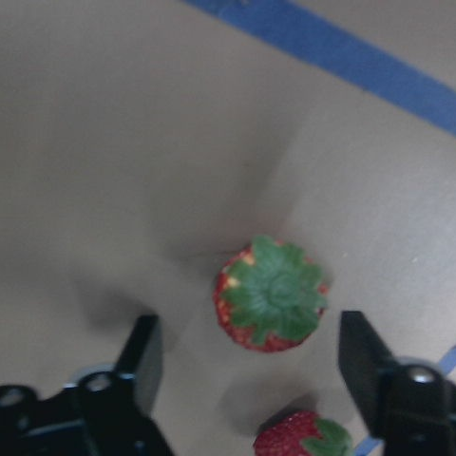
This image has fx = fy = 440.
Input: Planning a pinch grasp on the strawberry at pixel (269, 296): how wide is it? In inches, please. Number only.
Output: 1.2
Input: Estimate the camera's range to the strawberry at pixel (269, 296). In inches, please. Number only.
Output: 4.7
